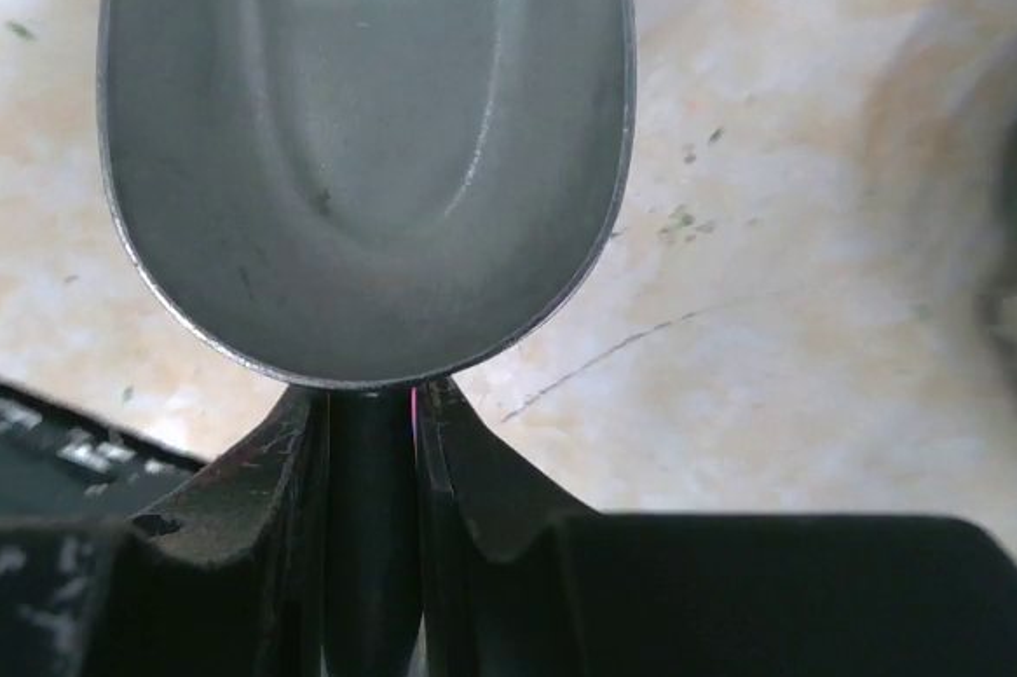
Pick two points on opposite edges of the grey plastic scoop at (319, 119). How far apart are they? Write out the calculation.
True size ≈ 8.3 cm
Edge pixels: (102, 119), (630, 119)
Apparent size = 630 - 102 = 528 px
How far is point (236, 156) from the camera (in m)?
0.14
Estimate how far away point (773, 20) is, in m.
0.22
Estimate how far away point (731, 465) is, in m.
0.28
